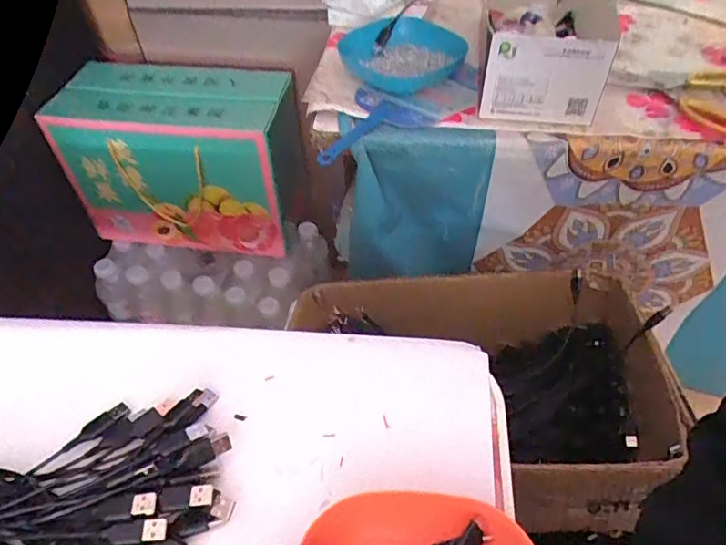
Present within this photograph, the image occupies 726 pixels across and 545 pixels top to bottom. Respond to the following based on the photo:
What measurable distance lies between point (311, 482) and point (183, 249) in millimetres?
604

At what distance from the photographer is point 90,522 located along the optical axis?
1.066ft

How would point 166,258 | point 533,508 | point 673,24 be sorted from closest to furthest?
point 533,508, point 673,24, point 166,258

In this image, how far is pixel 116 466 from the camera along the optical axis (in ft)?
1.162

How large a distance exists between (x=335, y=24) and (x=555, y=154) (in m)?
0.325

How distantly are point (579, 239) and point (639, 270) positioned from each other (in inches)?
4.23

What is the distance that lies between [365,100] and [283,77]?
0.686 ft

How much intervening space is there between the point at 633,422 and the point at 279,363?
1.553 ft

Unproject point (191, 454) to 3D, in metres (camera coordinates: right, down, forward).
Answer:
(-0.113, 0.120, 0.355)

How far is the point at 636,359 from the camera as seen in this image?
659mm

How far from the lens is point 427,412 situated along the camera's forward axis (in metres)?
0.390

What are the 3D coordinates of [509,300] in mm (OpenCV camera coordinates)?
(199, 38, 734)

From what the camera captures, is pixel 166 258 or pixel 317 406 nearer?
pixel 317 406

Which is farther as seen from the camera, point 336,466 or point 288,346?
point 288,346

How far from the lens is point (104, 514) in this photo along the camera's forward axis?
32.6cm

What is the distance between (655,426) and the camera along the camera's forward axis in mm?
651

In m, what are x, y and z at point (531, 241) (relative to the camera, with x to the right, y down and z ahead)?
(0.208, -0.039, 0.667)

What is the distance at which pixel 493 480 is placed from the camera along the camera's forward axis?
14.13 inches

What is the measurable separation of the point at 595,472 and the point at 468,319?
0.953 ft

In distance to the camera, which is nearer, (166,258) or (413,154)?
(413,154)

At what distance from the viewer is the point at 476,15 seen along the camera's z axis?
0.633 meters

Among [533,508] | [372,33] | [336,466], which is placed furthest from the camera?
[372,33]

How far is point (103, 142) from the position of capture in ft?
2.411
